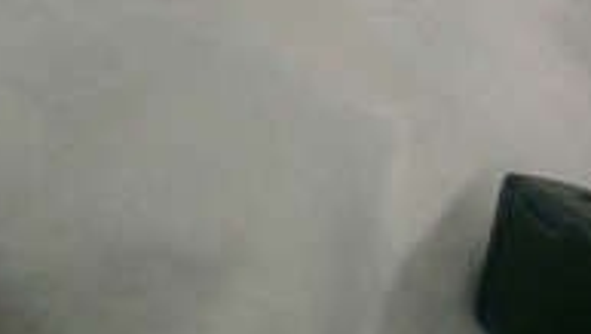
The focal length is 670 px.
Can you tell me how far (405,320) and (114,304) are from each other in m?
0.043

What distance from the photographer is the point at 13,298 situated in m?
0.078

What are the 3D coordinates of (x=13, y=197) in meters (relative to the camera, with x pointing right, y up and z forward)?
(-0.036, -0.004, 0.081)

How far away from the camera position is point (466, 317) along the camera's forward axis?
0.101m

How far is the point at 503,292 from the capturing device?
9.7 cm

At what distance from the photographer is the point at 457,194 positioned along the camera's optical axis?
10.7cm

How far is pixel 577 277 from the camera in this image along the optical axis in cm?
8.5

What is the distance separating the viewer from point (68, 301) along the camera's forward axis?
0.263 ft

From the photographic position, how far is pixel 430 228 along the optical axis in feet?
0.341

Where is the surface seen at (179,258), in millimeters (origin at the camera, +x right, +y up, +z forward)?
(-16, -12, 87)

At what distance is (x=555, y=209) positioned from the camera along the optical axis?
0.090 m

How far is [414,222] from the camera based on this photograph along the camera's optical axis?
0.340 ft

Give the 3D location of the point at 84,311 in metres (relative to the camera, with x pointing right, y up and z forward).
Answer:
(-0.027, -0.018, 0.080)
